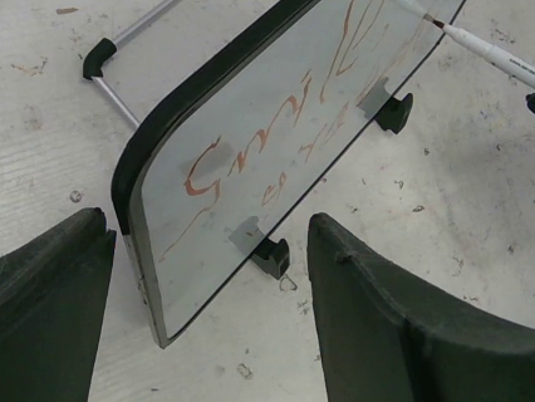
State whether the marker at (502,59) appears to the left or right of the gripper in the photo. right
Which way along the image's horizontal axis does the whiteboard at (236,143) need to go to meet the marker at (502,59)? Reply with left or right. right
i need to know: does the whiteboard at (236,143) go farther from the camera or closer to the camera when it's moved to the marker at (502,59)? farther
